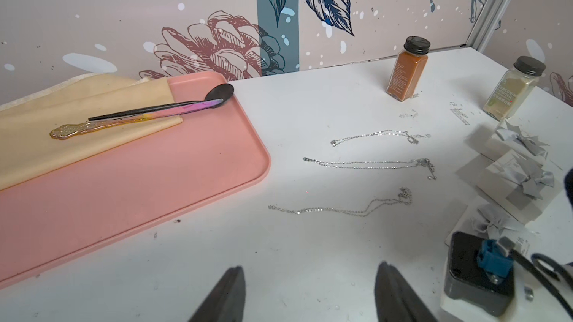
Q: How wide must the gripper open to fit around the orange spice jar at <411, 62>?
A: About 4.9 centimetres.
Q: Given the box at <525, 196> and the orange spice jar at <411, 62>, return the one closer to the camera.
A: The box.
